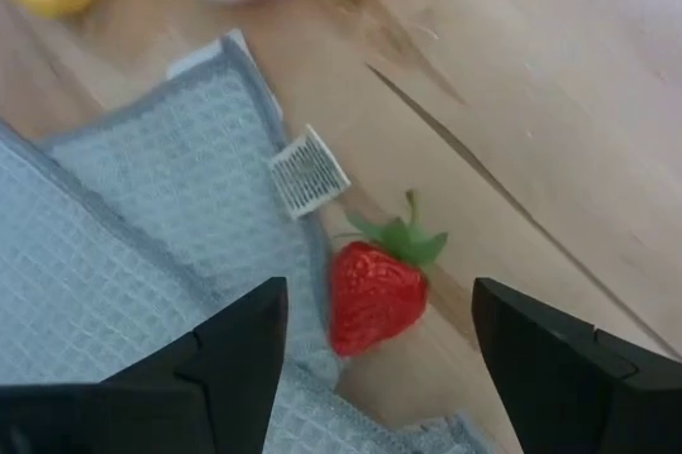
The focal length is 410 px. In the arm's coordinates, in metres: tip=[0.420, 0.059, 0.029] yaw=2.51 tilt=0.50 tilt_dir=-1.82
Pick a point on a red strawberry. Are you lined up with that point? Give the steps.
Red strawberry: at (377, 292)
Spot straight below the gripper: (394, 293)
Error right in the image ≈ -0.005 m
Error up in the image ≈ 0.000 m
Image right, in the arm's axes = (cos(yaw), sin(yaw)) = (cos(2.51), sin(2.51)) = (-0.807, 0.590)
Image up, in the arm's axes = (-sin(yaw), cos(yaw)) = (-0.590, -0.807)
Move = error right × image right + error up × image up = -0.005 × (-0.807, 0.590) + 0.000 × (-0.590, -0.807) = (0.004, -0.003) m
Target = tip + move = (0.420, 0.059) + (0.004, -0.003) = (0.424, 0.056) m
Distance to move = √(0.004² + (-0.003)²) = 0.005 m
Lined up (within 0.02 m)? 0.005 < 0.02, so yes
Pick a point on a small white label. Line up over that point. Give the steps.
Small white label: at (306, 172)
Spot straight below the gripper: (394, 293)
Error right in the image ≈ -0.033 m
Error up in the image ≈ 0.039 m
Image right, in the arm's axes = (cos(yaw), sin(yaw)) = (cos(2.51), sin(2.51)) = (-0.807, 0.590)
Image up, in the arm's axes = (-sin(yaw), cos(yaw)) = (-0.590, -0.807)
Move = error right × image right + error up × image up = -0.033 × (-0.807, 0.590) + 0.039 × (-0.590, -0.807) = (0.004, -0.051) m
Target = tip + move = (0.420, 0.059) + (0.004, -0.051) = (0.424, 0.008) m
Distance to move = √(0.004² + (-0.051)²) = 0.051 m
Lined up already (within 0.02 m)? 0.051 ≥ 0.02, so no
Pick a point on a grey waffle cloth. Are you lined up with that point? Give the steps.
Grey waffle cloth: at (100, 239)
Spot straight below the gripper: (394, 293)
Error right in the image ≈ -0.115 m
Error up in the image ≈ 0.017 m
Image right, in the arm's axes = (cos(yaw), sin(yaw)) = (cos(2.51), sin(2.51)) = (-0.807, 0.590)
Image up, in the arm's axes = (-sin(yaw), cos(yaw)) = (-0.590, -0.807)
Move = error right × image right + error up × image up = -0.115 × (-0.807, 0.590) + 0.017 × (-0.590, -0.807) = (0.083, -0.082) m
Target = tip + move = (0.420, 0.059) + (0.083, -0.082) = (0.503, -0.023) m
Distance to move = √(0.083² + (-0.082)²) = 0.117 m
Lined up (within 0.02 m)? 0.117 ≥ 0.02, so no
